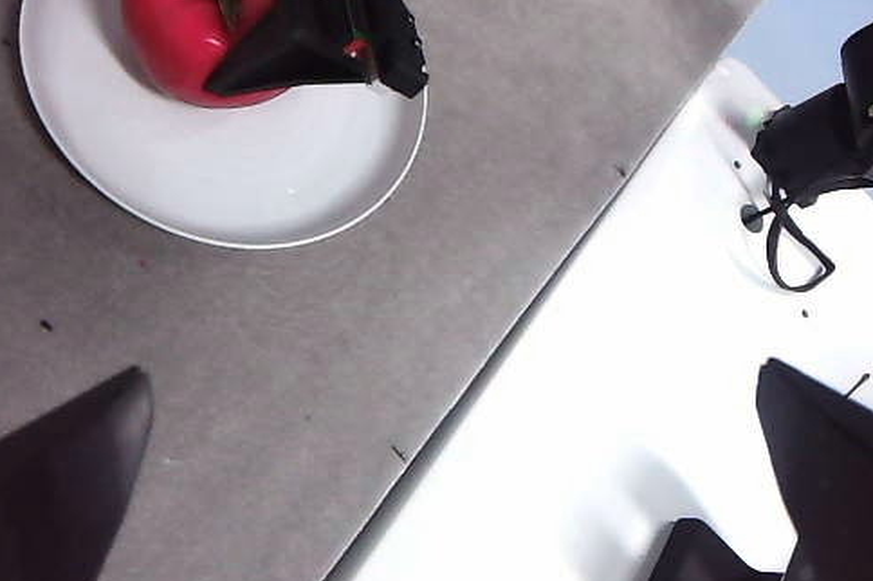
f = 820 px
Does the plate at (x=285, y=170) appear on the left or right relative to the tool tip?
Left
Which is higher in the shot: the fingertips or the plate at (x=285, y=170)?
The plate at (x=285, y=170)
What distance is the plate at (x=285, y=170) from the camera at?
Approx. 39.0 cm
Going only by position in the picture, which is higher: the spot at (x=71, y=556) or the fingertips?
The fingertips
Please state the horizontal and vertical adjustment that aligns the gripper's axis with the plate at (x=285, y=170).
8.3 cm to the left / 5.8 cm down
